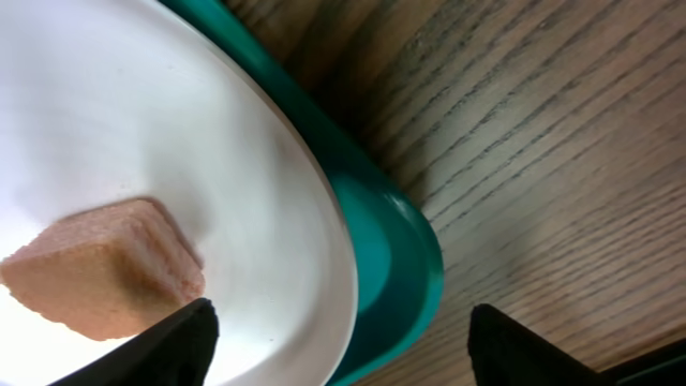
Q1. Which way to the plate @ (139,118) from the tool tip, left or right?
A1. left

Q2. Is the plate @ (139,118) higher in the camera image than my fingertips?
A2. yes

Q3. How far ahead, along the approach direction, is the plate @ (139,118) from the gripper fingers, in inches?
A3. 1.0 inches

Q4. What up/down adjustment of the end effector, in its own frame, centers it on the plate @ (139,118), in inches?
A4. up: 1.9 inches

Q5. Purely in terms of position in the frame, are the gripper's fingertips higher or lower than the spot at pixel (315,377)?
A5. higher

